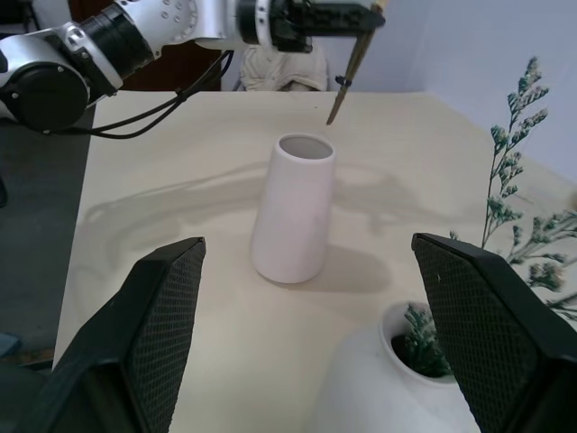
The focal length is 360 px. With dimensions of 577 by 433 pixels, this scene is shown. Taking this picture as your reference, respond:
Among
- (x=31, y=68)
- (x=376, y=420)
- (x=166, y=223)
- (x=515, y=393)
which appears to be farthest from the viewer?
(x=166, y=223)

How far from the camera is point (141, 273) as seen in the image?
7.3 centimetres

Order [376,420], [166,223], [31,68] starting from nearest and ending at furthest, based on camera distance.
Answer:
[376,420], [31,68], [166,223]

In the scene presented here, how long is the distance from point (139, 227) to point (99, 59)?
194 millimetres

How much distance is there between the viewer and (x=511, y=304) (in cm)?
6.4

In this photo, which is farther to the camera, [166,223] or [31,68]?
[166,223]

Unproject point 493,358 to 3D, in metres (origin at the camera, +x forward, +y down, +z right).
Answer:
(0.066, 0.027, 0.040)

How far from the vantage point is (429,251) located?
3.69 inches

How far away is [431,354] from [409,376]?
0.02 metres

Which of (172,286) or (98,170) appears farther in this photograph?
(98,170)

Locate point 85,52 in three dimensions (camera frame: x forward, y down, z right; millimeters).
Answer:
(293, -134, -162)

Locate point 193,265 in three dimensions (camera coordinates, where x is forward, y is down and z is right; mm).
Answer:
(94, 13, -23)

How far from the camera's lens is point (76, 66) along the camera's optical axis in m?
0.29

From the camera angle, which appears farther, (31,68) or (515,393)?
(31,68)

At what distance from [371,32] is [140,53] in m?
0.20

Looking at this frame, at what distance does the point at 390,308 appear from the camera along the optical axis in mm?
201

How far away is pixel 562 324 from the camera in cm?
6.0

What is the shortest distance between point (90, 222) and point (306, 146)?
0.897 ft

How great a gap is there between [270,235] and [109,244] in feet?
0.62

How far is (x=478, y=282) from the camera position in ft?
0.23

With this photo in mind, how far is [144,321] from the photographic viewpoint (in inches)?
2.43

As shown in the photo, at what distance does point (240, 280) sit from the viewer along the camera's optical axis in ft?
1.26

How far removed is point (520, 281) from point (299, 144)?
0.29 m
